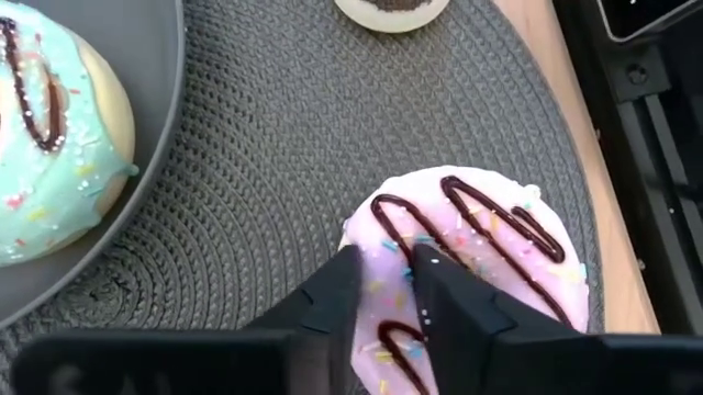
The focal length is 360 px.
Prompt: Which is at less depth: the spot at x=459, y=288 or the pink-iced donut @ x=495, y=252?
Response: the spot at x=459, y=288

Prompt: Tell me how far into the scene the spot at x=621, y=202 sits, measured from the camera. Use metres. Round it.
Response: 0.14 metres

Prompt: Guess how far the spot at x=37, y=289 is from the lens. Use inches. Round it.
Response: 5 inches

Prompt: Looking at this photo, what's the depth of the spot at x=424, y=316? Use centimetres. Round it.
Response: 9 centimetres

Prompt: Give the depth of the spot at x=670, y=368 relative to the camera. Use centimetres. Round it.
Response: 4 centimetres

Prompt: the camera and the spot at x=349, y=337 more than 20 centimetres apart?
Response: no

